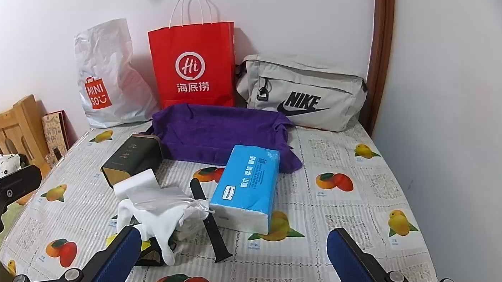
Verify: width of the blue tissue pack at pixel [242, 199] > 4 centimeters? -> yes
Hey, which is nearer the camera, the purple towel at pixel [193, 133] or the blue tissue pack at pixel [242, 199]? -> the blue tissue pack
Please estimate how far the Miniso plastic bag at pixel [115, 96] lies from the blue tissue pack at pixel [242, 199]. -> 47.4 centimeters
